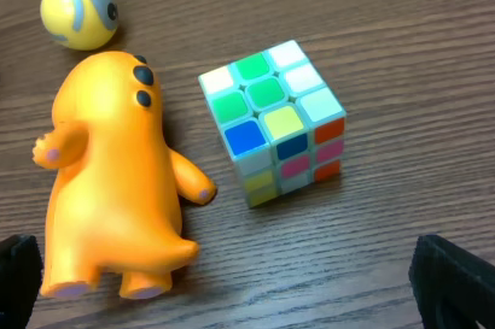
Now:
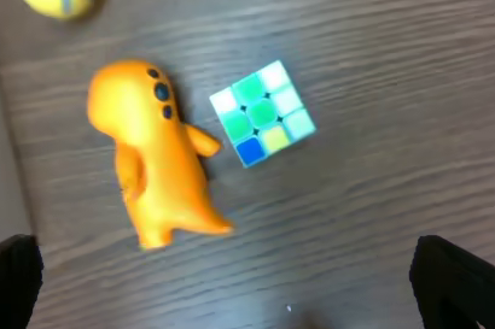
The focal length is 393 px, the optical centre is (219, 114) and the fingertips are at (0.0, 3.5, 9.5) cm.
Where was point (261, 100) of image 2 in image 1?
[267, 78]
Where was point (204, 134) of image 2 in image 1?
[195, 168]
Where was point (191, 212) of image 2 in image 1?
[134, 218]
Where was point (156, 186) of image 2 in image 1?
[97, 171]
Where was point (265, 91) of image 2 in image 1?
[274, 70]
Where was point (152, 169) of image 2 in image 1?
[99, 150]
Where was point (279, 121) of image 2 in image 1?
[290, 101]
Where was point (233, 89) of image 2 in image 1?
[231, 68]
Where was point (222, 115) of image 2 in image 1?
[212, 93]
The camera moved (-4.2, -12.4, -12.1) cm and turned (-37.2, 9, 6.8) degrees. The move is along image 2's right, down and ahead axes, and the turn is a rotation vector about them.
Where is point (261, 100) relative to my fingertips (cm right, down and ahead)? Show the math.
In image 1: (267, 78)
Lens distortion: small
Corrected for the turn = (267, 78) rotated by (37.2, -9, -6.8) degrees = (183, -248)
Shift in y = -248 - 100 = -348 px
Pixels from centre = -248 - 114 = -362 px
Depth = (focal length * move down - pixels from centre * move ahead) / shift = (393 * (-12.4) - (-362) * (-12.1)) / (-348) = (-4873.2 - 4380.2) / (-348) = -9253.4 / (-348) = 26.6 cm
Right of the camera = (x - centre x) * depth / focal length = (261 - 219) * 26.6 / 393 = 2.8 cm
Down from the camera = (y - centre y) * depth / focal length = (100 - 114) * 26.6 / 393 = -0.9 cm
From the fingertips = (right, down, depth) - fingertips = (2.8, -0.9, 26.6) - (0.0, 3.5, 9.5) = (2.8, -4.4, 17.1) cm
If I closed now, would that point be between the fingertips? no
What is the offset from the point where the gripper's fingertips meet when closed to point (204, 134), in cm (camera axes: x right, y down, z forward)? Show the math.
In image 1: (195, 168)
Lens distortion: small
Corrected for the turn = (195, 168) rotated by (37.2, -9, -6.8) degrees = (112, -102)
Shift in y = -102 - 134 = -236 px
Pixels from centre = -102 - 114 = -216 px
Depth = (focal length * move down - pixels from centre * move ahead) / shift = (393 * (-12.4) - (-216) * (-12.1)) / (-236) = (-4873.2 - 2613.6) / (-236) = -7486.8 / (-236) = 31.7 cm
Right of the camera = (x - centre x) * depth / focal length = (204 - 219) * 31.7 / 393 = -1.2 cm
Down from the camera = (y - centre y) * depth / focal length = (134 - 114) * 31.7 / 393 = 1.6 cm
From the fingertips = (right, down, depth) - fingertips = (-1.2, 1.6, 31.7) - (0.0, 3.5, 9.5) = (-1.2, -1.9, 22.2) cm
If I closed now, would that point be between the fingertips? no
